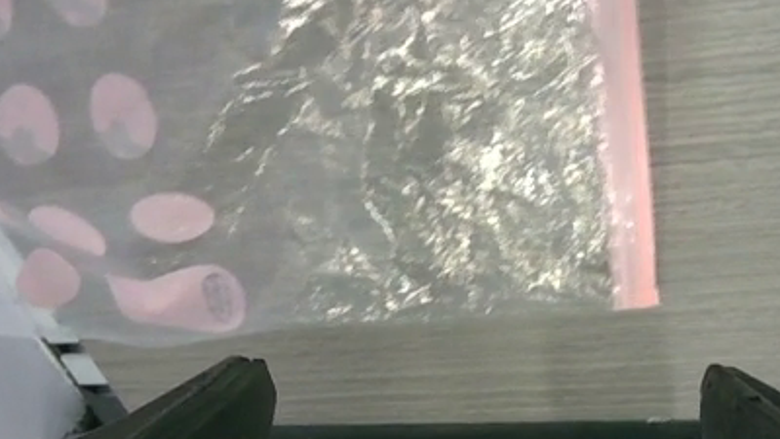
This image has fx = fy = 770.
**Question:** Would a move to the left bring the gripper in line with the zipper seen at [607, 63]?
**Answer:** No.

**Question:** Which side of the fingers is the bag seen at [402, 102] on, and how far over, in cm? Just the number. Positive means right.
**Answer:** -2.7

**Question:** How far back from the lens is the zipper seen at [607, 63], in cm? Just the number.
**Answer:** 22.9

